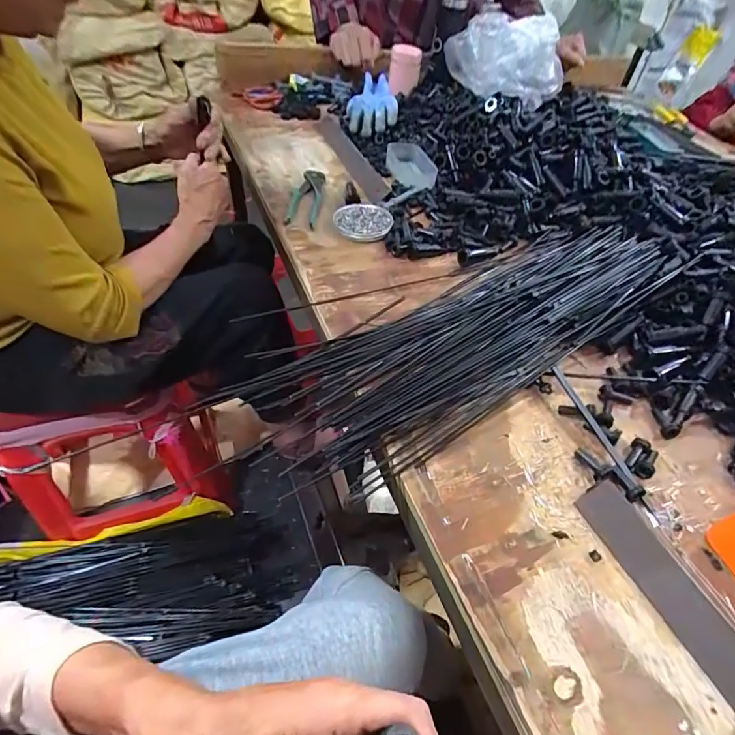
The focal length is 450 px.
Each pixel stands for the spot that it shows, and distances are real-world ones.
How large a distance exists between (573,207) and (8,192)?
0.749 metres

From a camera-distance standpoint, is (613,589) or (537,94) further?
(537,94)

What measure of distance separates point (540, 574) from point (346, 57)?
1.160m

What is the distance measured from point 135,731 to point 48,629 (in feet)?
0.447

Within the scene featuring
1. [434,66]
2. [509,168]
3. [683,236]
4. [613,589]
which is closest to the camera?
[613,589]

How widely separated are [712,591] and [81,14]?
2.196m

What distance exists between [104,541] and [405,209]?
896 millimetres

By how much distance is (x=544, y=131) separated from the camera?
803 mm

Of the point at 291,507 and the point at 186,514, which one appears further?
the point at 291,507

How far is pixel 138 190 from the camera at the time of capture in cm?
211.5

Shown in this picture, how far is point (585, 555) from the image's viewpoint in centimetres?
37.8

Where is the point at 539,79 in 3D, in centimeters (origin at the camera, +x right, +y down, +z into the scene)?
(34.2, -56.8, 91.8)

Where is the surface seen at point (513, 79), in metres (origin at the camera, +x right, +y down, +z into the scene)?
(0.286, -0.554, 0.901)

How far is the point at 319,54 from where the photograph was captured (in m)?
1.104

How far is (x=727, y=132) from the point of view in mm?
1097

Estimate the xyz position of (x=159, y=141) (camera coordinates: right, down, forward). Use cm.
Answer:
(-33.1, -36.0, 77.2)

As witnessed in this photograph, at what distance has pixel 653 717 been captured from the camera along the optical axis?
0.299 m

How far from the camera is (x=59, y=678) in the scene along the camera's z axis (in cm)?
26.8

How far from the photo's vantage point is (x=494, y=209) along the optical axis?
73.4cm

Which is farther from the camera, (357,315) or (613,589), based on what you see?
(357,315)

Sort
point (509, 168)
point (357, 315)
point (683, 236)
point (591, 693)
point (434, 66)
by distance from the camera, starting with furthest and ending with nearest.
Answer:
1. point (434, 66)
2. point (509, 168)
3. point (683, 236)
4. point (357, 315)
5. point (591, 693)

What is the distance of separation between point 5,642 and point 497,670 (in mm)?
337

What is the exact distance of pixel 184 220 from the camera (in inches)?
28.61
